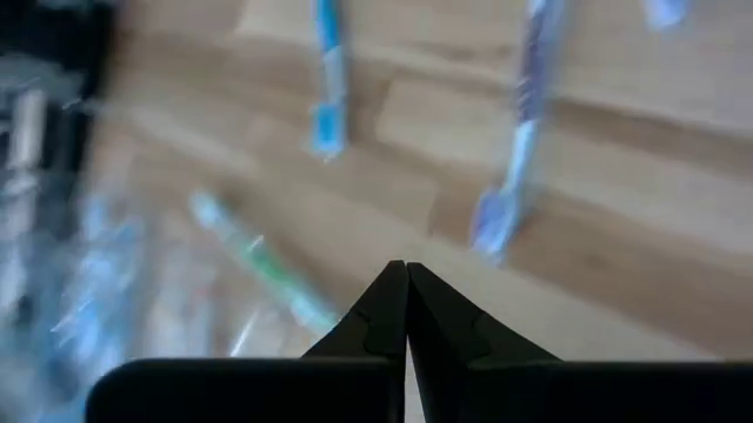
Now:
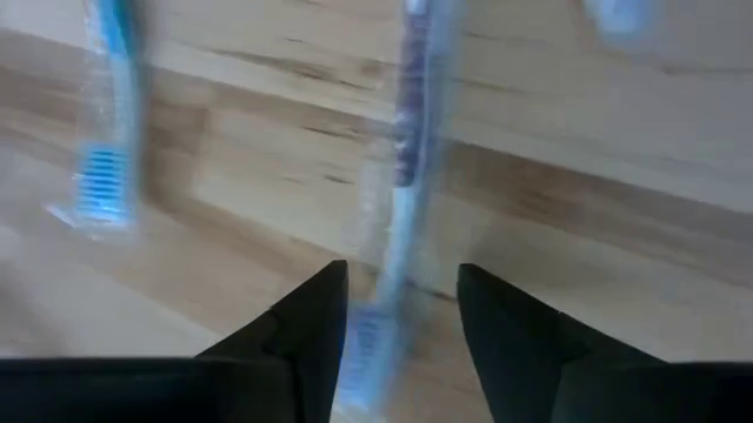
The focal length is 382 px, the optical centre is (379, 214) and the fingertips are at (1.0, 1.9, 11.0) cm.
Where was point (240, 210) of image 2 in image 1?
[412, 145]
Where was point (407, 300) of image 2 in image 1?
[523, 193]
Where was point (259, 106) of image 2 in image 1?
[425, 78]
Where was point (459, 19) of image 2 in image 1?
[564, 17]
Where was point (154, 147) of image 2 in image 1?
[354, 107]
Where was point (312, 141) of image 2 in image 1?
[460, 99]
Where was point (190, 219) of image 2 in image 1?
[377, 151]
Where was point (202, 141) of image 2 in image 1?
[387, 102]
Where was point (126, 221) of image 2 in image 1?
[342, 152]
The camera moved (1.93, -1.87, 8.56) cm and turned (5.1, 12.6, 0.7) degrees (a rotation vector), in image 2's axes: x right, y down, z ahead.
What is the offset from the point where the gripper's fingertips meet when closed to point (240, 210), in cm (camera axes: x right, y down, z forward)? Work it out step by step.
Match in image 1: (412, 145)
Lens distortion: small
Corrected for the turn = (412, 145) rotated by (-5.1, -12.6, -0.7) degrees = (327, 180)
Shift in x = 327 − 240 = 87 px
Pixels from centre = 327 − 379 = -52 px
Depth = (focal length × move right − pixels from centre × move ahead) ÷ shift = (382 × 1.93 − (-52) × 8.56) ÷ 87 = (737.26 − (-445.12)) ÷ 87 = 1182.38 ÷ 87 = 13.6 cm
Right of the camera = (x − centre x) × depth ÷ focal length = (240 − 379) × 13.6 ÷ 382 = -4.9 cm
Down from the camera = (y − centre y) × depth ÷ focal length = (210 − 214) × 13.6 ÷ 382 = -0.1 cm
Offset = (right, down, depth) − fingertips = (-4.9, -0.1, 13.6) − (1.0, 1.9, 11.0) = (-5.9, -2.0, 2.6) cm
Would closing now pinch that exact spot? no
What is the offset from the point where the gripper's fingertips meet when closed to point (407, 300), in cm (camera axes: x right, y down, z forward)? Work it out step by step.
Match in image 1: (523, 193)
Lens distortion: small
Corrected for the turn = (523, 193) rotated by (-5.1, -12.6, -0.7) degrees = (433, 226)
Shift in y = 226 − 300 = -74 px
Pixels from centre = 226 − 214 = 12 px
Depth = (focal length × move down − pixels from centre × move ahead) ÷ shift = (382 × (-1.87) − 12 × 8.56) ÷ (-74) = (-714.34 − 102.72) ÷ (-74) = -817.06 ÷ (-74) = 11.0 cm
Right of the camera = (x − centre x) × depth ÷ focal length = (407 − 379) × 11.0 ÷ 382 = 0.8 cm
Down from the camera = (y − centre y) × depth ÷ focal length = (300 − 214) × 11.0 ÷ 382 = 2.5 cm
Offset = (right, down, depth) − fingertips = (0.8, 2.5, 11.0) − (1.0, 1.9, 11.0) = (-0.2, 0.6, 0.0) cm
Would closing now pinch that exact spot? yes
